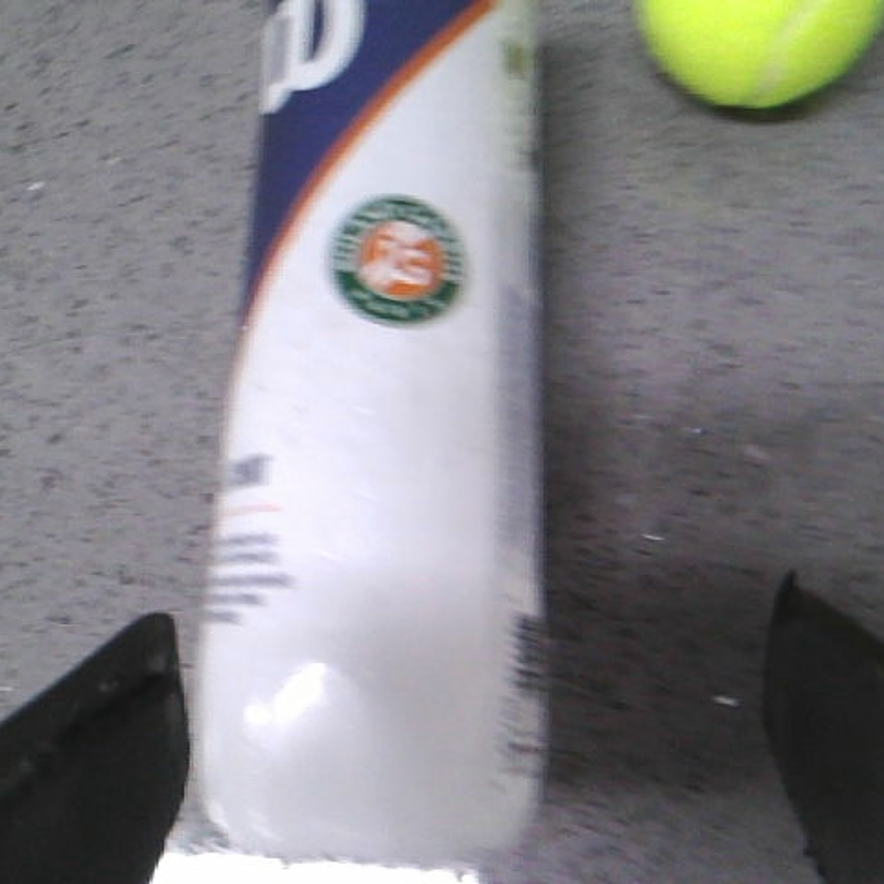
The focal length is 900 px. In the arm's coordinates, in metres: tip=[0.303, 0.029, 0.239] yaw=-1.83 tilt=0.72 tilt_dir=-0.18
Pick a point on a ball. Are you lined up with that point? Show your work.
Ball: at (741, 54)
Spot straight below the gripper: (502, 699)
Error right in the picture ≈ 0.070 m
Error up in the picture ≈ 0.165 m
Picture right, in the arm's axes = (cos(yaw), sin(yaw)) = (cos(-1.83), sin(-1.83)) = (-0.256, -0.967)
Picture up, in the arm's axes = (-sin(yaw), cos(yaw)) = (0.967, -0.256)
Move = error right · picture right + error up · picture up = 0.070 · (-0.256, -0.967) + 0.165 · (0.967, -0.256) = (0.142, -0.110) m
Goal = tip + move = (0.303, 0.029) + (0.142, -0.110) = (0.445, -0.081) m
Length of the move = √(0.142² + (-0.110)²) = 0.180 m
Lined up (within 0.02 m)? 0.180 ≥ 0.02, so no
